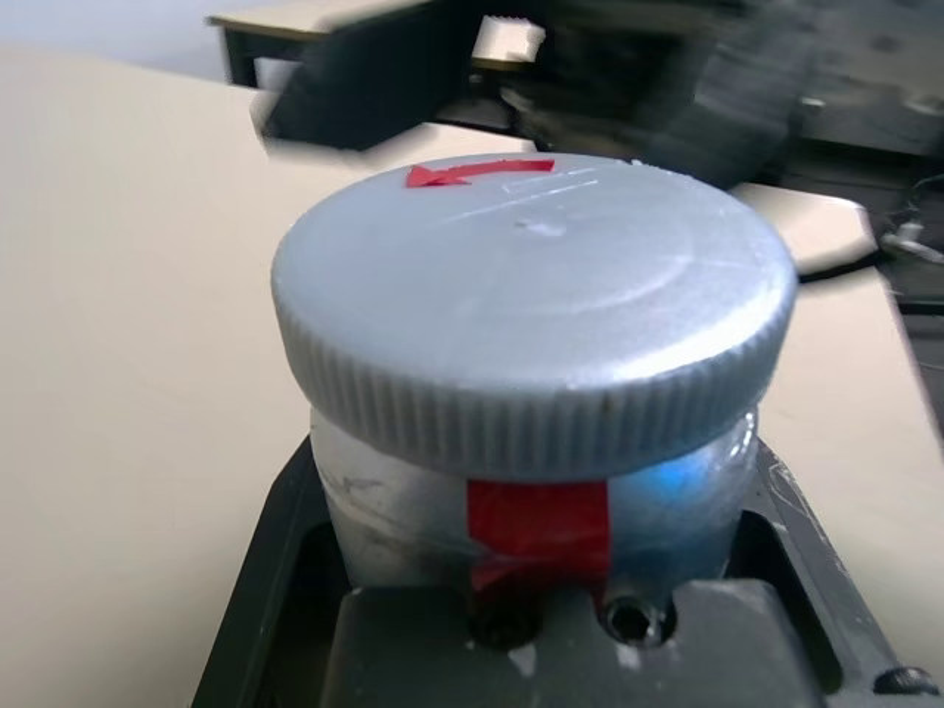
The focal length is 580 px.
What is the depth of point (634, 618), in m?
0.063
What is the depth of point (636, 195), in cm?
8.0
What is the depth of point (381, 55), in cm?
14.5
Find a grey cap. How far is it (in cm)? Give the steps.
Location: (571, 323)
Endpoints: (279, 318), (788, 318)
Size in the image = 788 - 279 = 509 px
True size: about 5.5 cm
Distance = focal length * true size / size in the image = 580 * 5.5 / 509 = 6.3 cm
